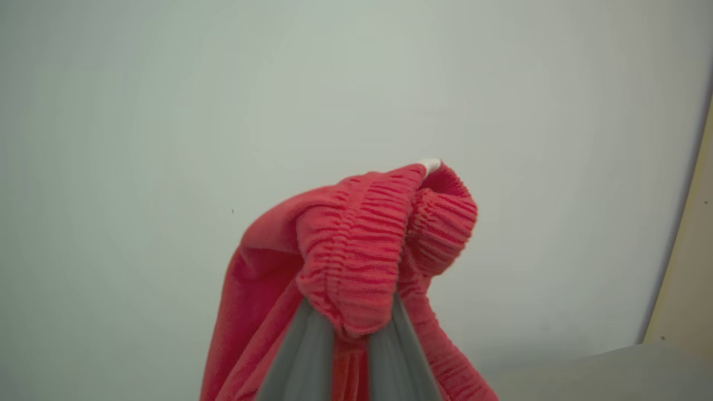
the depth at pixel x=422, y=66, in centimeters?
53.7 centimeters.
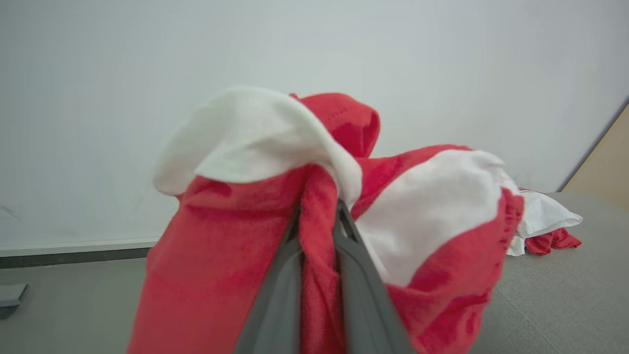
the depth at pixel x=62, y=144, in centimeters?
47.2 centimeters.
